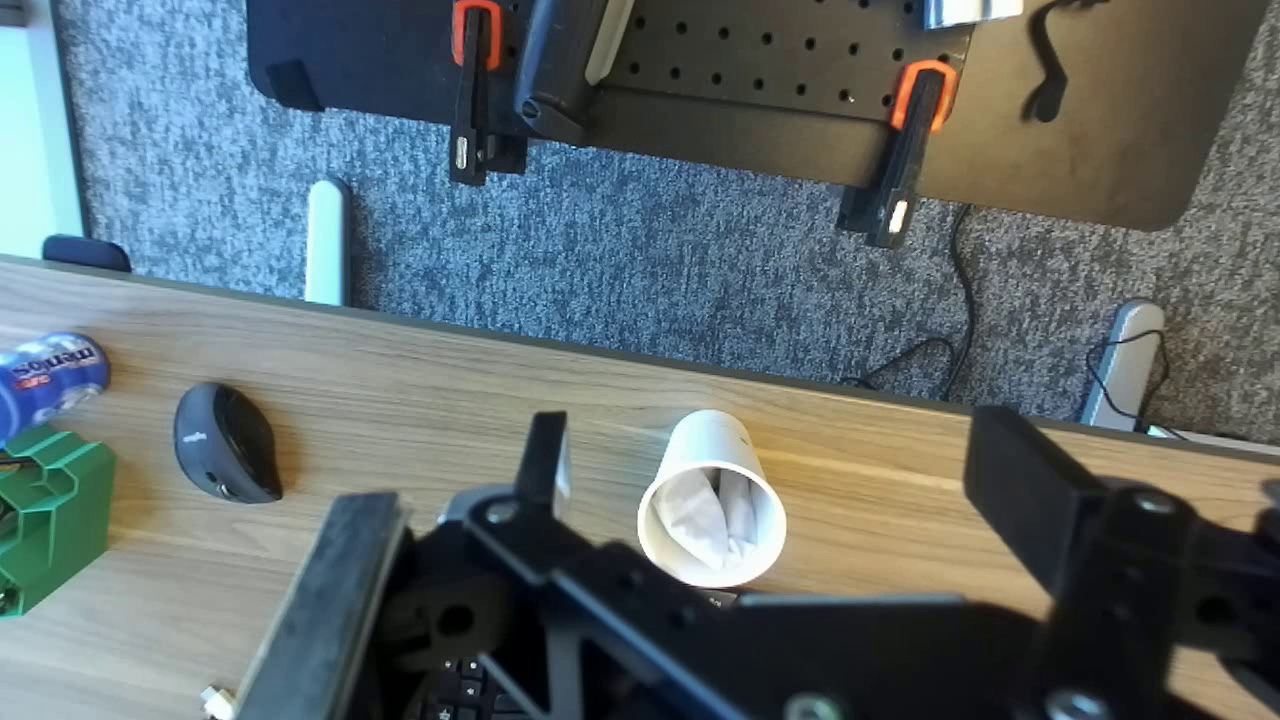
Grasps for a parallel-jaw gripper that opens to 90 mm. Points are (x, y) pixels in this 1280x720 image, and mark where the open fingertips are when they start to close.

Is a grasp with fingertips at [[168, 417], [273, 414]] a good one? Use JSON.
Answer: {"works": true}

